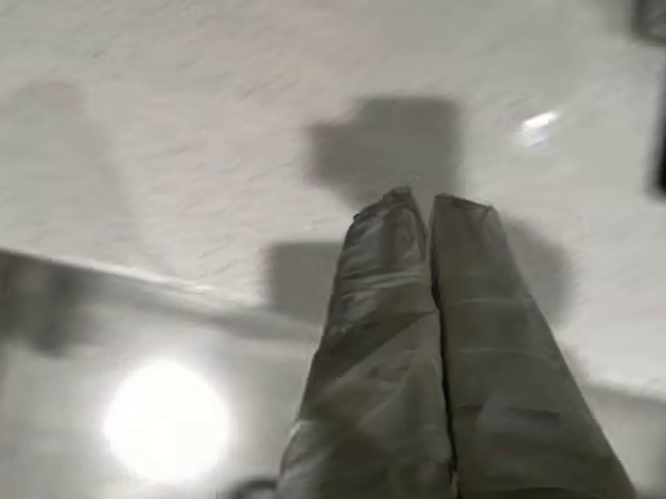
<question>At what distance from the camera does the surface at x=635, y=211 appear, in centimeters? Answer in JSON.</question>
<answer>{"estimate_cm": 43.6}</answer>
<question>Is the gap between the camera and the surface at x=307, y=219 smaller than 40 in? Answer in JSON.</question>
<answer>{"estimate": true}</answer>
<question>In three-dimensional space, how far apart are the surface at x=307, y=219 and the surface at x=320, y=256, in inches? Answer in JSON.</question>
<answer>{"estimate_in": 0.8}</answer>
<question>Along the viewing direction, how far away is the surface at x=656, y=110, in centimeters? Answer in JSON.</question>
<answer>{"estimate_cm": 44.3}</answer>
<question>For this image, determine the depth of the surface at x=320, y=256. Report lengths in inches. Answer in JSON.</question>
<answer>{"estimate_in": 16.2}</answer>
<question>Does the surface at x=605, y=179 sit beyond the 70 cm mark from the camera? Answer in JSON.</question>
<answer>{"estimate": false}</answer>
